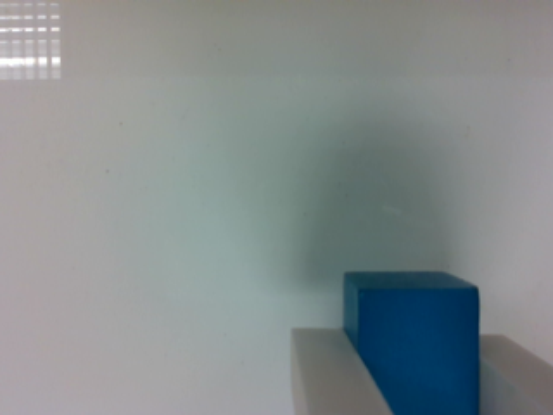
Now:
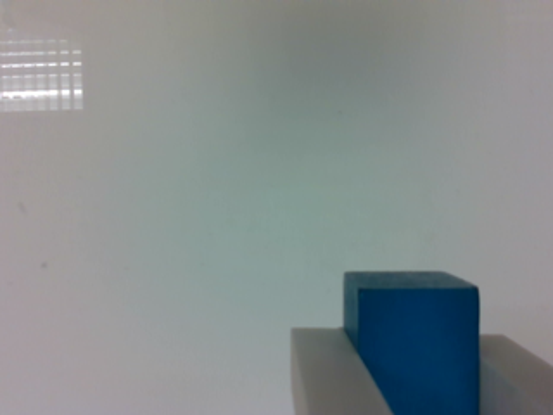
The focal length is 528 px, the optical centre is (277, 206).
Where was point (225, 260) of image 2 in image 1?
[146, 166]
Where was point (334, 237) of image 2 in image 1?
[316, 133]
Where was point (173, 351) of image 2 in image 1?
[65, 306]
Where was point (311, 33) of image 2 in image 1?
out of view
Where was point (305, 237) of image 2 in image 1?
[270, 132]
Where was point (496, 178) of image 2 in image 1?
out of view
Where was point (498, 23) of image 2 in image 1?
out of view
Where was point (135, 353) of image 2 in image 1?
[6, 308]
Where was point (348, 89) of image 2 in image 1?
out of view
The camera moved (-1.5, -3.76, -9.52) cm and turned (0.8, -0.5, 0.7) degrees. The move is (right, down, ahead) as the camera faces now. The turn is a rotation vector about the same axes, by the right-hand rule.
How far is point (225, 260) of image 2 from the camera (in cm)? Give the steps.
Same point in image 1: (146, 166)
Lens distortion: small
With the camera's turn undone = (146, 166) rotated by (-0.8, 0.5, -0.7) degrees = (151, 175)
Parallax in y = 175 - 260 = -85 px
Pixels from centre = 175 - 206 = -31 px
Depth = (focal length * move down - pixels from centre * move ahead) / parallax = (528 * (-3.76) - (-31) * (-9.52)) / (-85) = (-1985.28 - 295.12) / (-85) = -2280.4 / (-85) = 26.8 cm
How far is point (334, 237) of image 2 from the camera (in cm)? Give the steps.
Same point in image 1: (316, 133)
Lens distortion: small
With the camera's turn undone = (316, 133) rotated by (-0.8, 0.5, -0.7) degrees = (320, 140)
Parallax in y = 140 - 237 = -97 px
Pixels from centre = 140 - 206 = -66 px
Depth = (focal length * move down - pixels from centre * move ahead) / parallax = (528 * (-3.76) - (-66) * (-9.52)) / (-97) = (-1985.28 - 628.32) / (-97) = -2613.6 / (-97) = 26.9 cm
